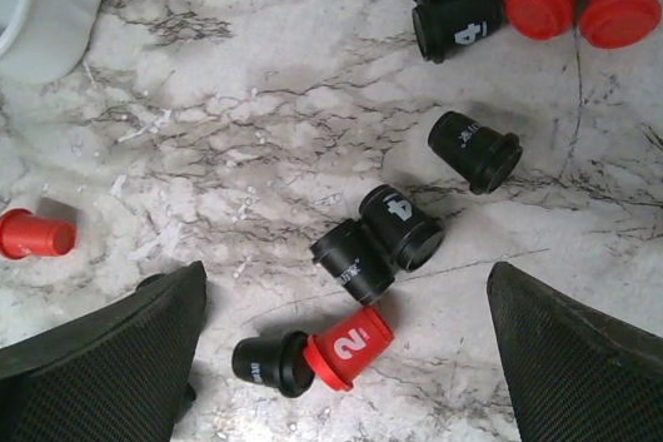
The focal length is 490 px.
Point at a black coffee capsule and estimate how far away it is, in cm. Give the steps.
Pixel: (408, 234)
Opposite edges: (361, 202), (433, 254)
Size in pixels = sqrt((433 - 361)^2 + (254 - 202)^2) = 89 px
True size ≈ 4.8 cm
Distance from the camera = focal length * true size / size in pixels = 490 * 4.8 / 89 = 26.4 cm
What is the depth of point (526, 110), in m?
0.272
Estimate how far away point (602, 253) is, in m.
0.255
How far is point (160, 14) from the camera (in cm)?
35.0
